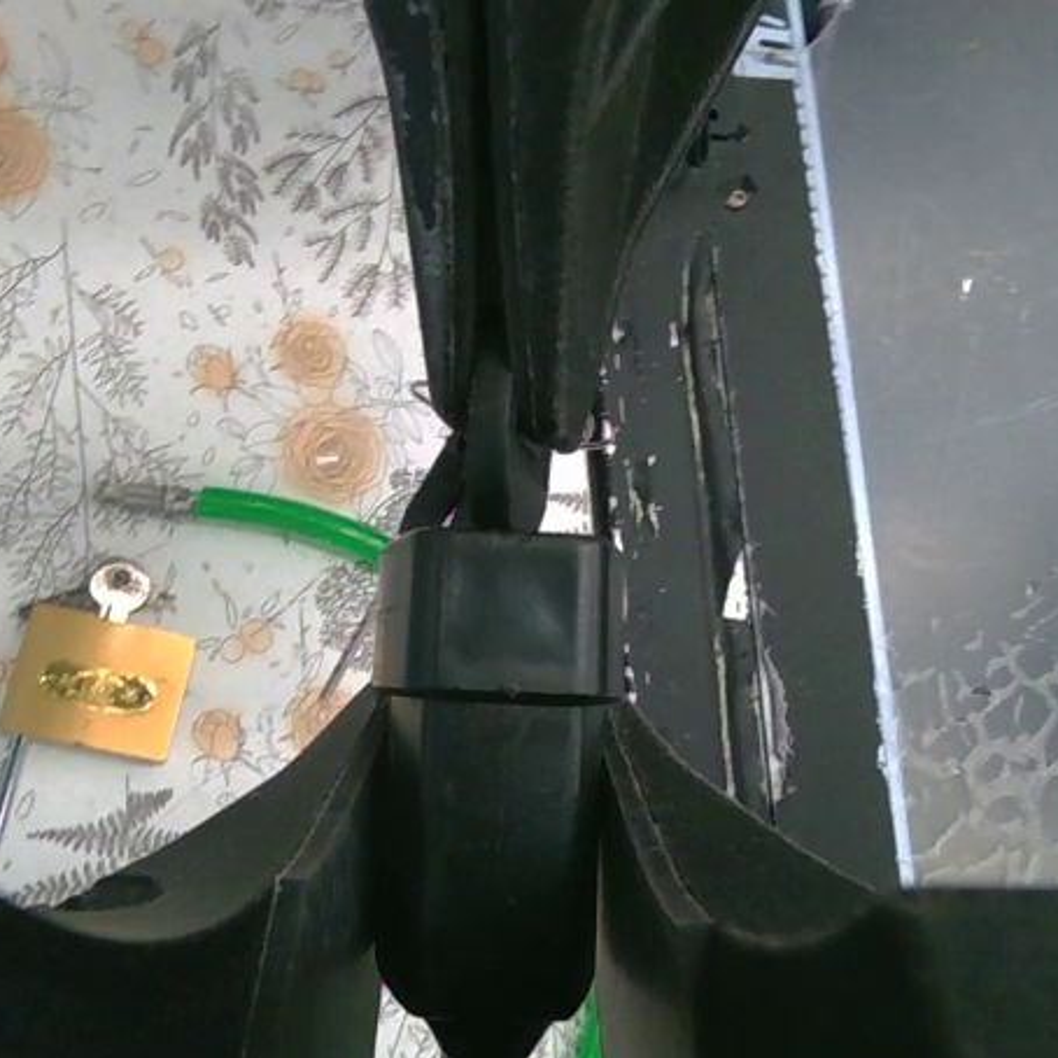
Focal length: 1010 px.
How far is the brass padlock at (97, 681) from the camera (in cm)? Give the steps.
Real size ≈ 6.8 cm
Edges: (81, 747), (127, 564)
Apparent size = √((127 - 81)² + (747 - 564)²) = 189 px
Depth = focal length · real size / apparent size = 1010 · 6.8 / 189 = 36.3 cm
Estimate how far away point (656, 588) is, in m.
0.428
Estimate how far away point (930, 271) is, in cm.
49.8
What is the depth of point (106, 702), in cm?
34.3
